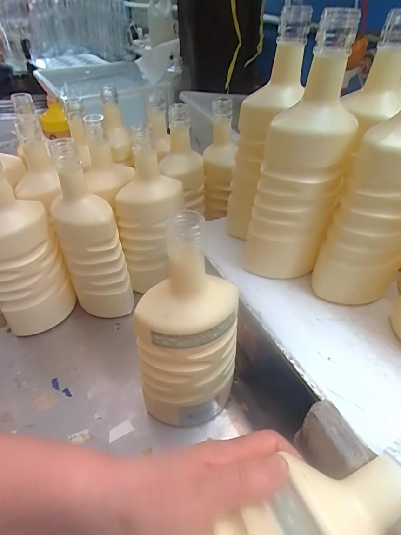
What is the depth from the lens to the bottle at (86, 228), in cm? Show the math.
Edge pixels: (58, 139), (114, 317)
Physical size across the line of sight: about 24.9 cm
Size in pixels = sqrt((114 - 58)^2 + (317 - 139)^2) = 187 px
Focal length: about 330 px
Distance = focal length * physical size / size in pixels = 330 * 24.9 / 187 = 43.9 cm
